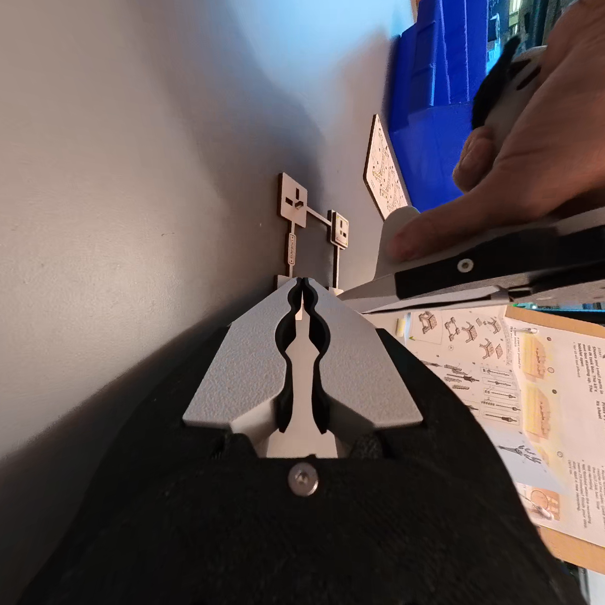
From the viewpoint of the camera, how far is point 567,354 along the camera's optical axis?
411 millimetres

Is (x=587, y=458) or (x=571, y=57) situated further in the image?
(x=587, y=458)

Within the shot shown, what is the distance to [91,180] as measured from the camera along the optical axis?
0.249ft

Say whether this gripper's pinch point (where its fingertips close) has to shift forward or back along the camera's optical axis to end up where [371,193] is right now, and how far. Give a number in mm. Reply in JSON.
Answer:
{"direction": "forward", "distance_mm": 114}

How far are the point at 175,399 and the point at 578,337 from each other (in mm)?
606

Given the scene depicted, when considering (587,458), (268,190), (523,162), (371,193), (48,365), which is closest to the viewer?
(48,365)

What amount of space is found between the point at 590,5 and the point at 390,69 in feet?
1.057

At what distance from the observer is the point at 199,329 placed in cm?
10.6

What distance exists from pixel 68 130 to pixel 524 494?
544mm

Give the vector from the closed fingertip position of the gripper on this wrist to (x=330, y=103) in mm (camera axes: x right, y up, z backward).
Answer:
(22, 140, -45)

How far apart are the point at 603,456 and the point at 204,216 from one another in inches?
22.74

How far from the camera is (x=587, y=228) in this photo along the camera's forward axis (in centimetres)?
8.4

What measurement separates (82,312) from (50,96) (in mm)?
59

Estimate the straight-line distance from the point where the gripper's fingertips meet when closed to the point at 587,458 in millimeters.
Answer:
500

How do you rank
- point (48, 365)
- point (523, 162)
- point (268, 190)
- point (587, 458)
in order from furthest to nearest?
point (587, 458) > point (268, 190) > point (523, 162) > point (48, 365)

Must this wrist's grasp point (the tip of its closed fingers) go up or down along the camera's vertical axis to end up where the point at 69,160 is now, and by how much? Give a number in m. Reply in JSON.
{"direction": "up", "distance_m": 0.026}

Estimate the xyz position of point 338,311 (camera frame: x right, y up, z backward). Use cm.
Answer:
(1.5, -0.4, -10.4)

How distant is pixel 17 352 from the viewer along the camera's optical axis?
64 millimetres

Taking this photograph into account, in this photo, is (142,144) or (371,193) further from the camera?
(371,193)

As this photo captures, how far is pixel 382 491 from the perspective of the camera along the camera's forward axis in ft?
0.158

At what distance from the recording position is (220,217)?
0.114 meters

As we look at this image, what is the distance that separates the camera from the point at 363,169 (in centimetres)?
25.3

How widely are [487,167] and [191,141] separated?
13.7 centimetres

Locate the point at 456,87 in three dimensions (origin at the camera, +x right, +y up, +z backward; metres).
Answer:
(0.257, 0.358, -0.423)

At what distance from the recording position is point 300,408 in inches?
6.46

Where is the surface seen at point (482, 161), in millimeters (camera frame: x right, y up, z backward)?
(88, 68, -123)

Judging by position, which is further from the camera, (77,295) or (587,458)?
(587,458)
